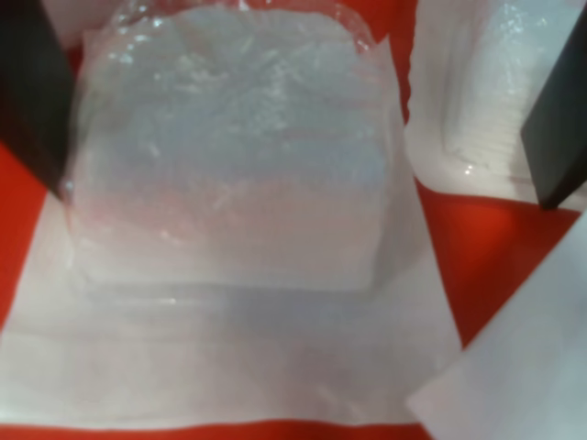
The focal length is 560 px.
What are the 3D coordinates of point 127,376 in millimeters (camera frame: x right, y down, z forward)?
(-25, 25, 85)

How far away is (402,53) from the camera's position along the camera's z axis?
13.7cm

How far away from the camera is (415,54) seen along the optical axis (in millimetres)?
134

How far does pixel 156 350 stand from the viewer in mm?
87

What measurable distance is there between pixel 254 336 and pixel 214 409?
12 millimetres

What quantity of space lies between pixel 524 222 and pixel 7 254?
9.6 centimetres

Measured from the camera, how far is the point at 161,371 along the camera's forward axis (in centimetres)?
8.6

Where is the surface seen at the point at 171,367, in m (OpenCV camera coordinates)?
(-0.019, 0.024, 0.087)

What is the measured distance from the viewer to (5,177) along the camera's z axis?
0.365 ft

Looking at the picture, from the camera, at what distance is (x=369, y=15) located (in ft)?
0.48

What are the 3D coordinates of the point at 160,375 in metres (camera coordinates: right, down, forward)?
(-0.020, 0.025, 0.086)

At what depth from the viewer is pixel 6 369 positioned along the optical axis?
86 mm

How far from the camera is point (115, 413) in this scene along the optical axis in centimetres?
8.3

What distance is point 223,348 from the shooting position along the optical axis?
0.09 meters
